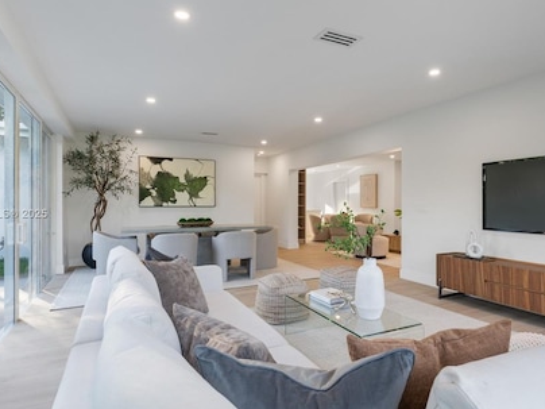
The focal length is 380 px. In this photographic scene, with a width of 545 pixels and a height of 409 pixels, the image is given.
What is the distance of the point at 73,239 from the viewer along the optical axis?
7.36m

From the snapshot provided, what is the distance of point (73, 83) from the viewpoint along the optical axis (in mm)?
4511

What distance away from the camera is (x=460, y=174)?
4700 millimetres

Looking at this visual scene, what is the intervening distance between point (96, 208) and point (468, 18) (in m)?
6.59

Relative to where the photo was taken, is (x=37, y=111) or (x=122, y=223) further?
(x=122, y=223)

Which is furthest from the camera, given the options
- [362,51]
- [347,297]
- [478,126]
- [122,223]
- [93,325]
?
[122,223]

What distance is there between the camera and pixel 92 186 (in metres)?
7.13

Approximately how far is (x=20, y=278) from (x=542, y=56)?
19.0 ft

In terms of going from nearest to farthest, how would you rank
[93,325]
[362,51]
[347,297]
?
[93,325] → [347,297] → [362,51]

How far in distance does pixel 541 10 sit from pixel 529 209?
2117mm

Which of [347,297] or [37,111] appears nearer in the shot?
[347,297]

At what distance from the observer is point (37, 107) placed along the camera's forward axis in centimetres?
478

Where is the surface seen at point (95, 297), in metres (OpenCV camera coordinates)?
(-1.10, 0.59, 2.46)

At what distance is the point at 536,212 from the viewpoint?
3.77m

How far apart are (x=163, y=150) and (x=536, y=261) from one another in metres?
6.80

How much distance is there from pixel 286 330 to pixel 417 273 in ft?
10.7

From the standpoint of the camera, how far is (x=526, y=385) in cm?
62

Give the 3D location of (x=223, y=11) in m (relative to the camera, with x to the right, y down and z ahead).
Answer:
(-0.34, -1.38, 2.79)

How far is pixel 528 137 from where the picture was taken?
3889mm

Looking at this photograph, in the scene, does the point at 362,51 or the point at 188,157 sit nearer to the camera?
the point at 362,51

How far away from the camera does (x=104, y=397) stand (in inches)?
29.6

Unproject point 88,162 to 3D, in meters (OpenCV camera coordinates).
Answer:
(-3.23, -0.73, 7.07)

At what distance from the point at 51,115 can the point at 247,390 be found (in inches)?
213
